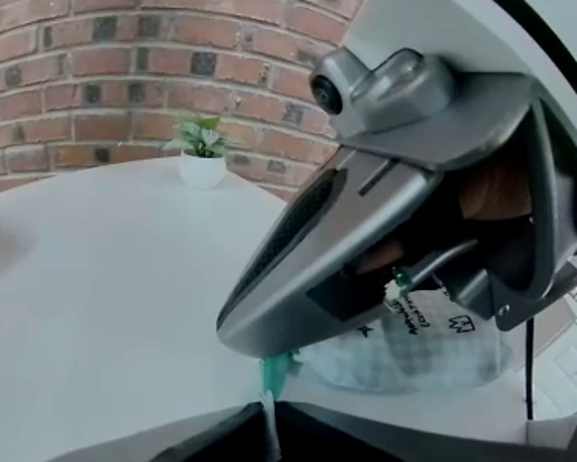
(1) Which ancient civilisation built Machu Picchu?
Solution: Machu Picchu was built by the Inca.
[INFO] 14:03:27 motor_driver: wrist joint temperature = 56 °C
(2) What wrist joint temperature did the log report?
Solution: The log reported a wrist joint temperature of 56 °C.
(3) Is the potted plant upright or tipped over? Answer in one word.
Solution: Upright
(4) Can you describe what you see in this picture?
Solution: A grey hand-held device with a camera on top is over a white table, with a see-through checked bag beneath it and a small potted plant by a brick wall.
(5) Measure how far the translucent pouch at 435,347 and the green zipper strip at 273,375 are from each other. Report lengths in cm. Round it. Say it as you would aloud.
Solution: Ten centimetres.
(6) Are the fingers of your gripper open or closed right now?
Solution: Closed, or nearly so
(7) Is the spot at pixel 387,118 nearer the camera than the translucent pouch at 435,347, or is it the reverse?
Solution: The spot at pixel 387,118.
